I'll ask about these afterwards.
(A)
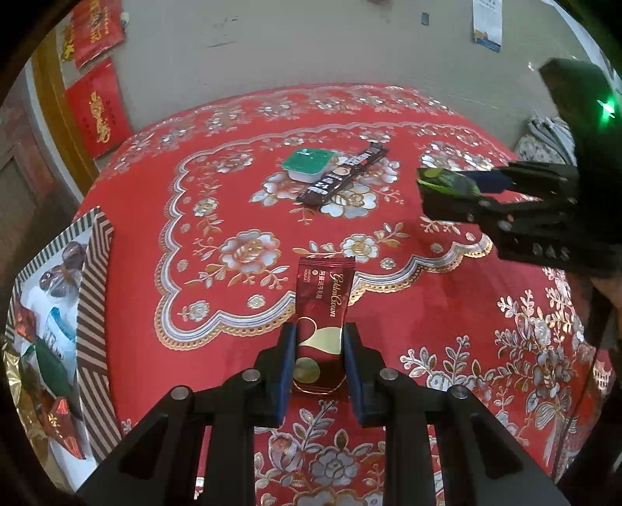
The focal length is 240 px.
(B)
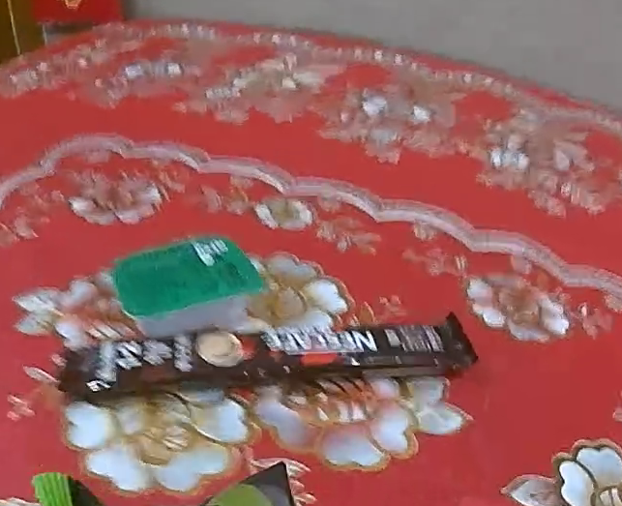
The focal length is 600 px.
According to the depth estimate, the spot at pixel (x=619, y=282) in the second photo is 27.6cm from the camera.
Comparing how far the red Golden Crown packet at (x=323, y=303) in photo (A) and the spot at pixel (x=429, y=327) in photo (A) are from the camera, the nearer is the red Golden Crown packet at (x=323, y=303) in photo (A).
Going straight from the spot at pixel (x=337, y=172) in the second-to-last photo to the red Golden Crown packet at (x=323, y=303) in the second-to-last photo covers 15.4cm.
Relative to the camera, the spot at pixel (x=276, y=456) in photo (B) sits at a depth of 17.7cm.
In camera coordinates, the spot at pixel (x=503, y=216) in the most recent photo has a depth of 31.1cm.
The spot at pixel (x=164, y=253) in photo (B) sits 23.4cm from the camera.
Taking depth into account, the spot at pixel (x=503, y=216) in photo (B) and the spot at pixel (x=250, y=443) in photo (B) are 19.7cm apart.
